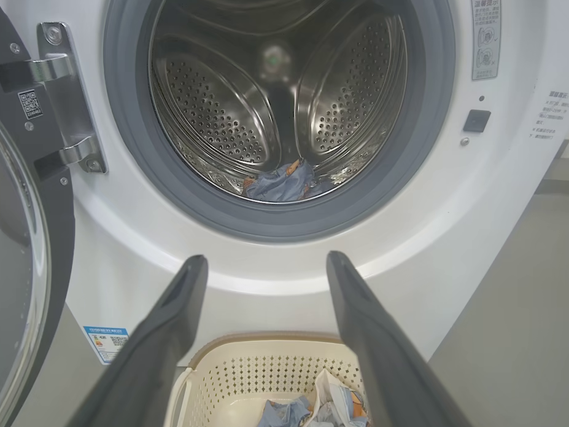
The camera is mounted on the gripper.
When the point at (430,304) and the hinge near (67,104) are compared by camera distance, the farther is the point at (430,304).
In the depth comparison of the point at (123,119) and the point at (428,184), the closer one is the point at (123,119).
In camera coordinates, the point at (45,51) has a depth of 24.0 centimetres.
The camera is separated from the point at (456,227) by 35.6 centimetres.
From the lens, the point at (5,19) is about 18.9 centimetres away.
